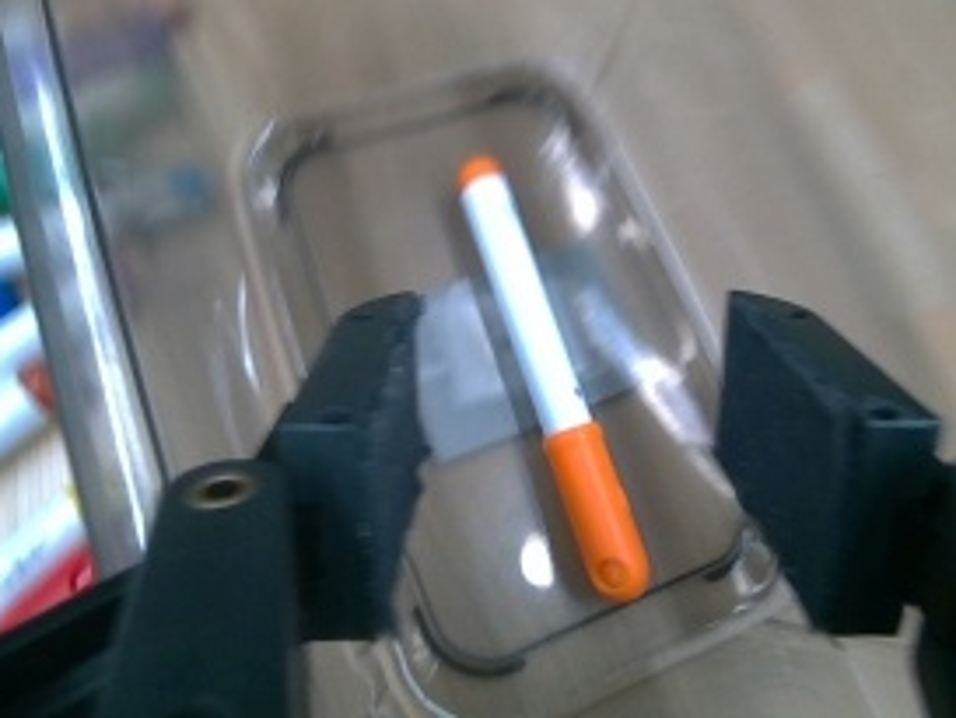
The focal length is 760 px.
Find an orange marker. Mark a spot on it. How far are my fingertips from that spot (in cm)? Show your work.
Where the fingertips would meet: at (566, 342), depth ≈ 11.2 cm
Orange marker: at (537, 351), depth ≈ 22.1 cm
Ahead = object depth - fingertip depth = 22.1 - 11.2 = 10.9 cm
Right of the fingertips ≈ 0.0 cm
Down from the fingertips ≈ 0.9 cm
Total distance = √(ahead² + right² + down²) = √(10.9² + 0.0² + 0.9²) = 10.9 cm
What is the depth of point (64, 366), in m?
0.09
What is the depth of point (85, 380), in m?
0.09
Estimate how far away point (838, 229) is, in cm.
26.6
